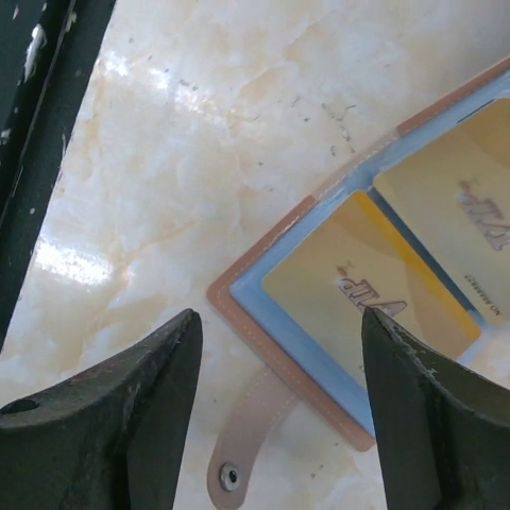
Would shifting the yellow-orange credit card @ (354, 268) to the left, in the camera's view, reduce its clearance from the yellow card @ (482, 199)?
no
In image coordinates where x increases rightward, what sign, positive or negative, does the horizontal displacement from the yellow card @ (482, 199) to the yellow-orange credit card @ (354, 268) have?
negative
